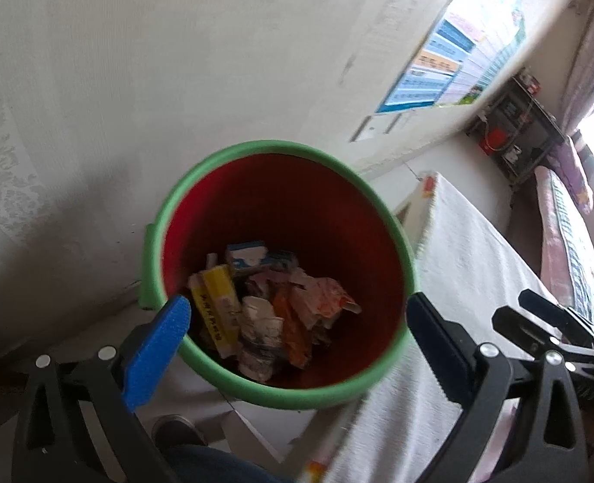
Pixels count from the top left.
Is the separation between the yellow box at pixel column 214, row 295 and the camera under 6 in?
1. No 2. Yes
1
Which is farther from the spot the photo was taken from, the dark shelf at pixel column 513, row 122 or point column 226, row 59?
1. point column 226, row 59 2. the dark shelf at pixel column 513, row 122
2
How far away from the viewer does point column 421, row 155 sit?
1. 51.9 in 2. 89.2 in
1
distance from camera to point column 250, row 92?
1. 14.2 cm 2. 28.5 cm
2
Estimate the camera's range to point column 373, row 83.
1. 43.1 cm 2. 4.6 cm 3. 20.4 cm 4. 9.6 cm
1
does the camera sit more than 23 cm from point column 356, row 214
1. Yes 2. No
1
